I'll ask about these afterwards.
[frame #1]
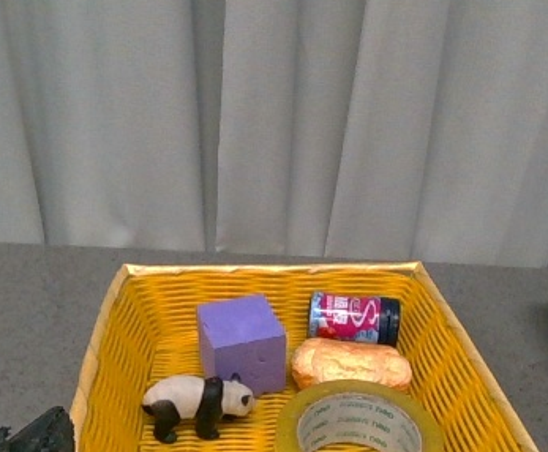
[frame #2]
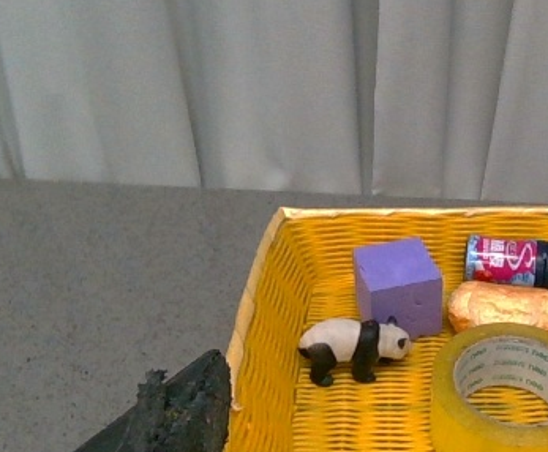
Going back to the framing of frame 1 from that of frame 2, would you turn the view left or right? Right
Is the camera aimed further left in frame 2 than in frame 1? Yes
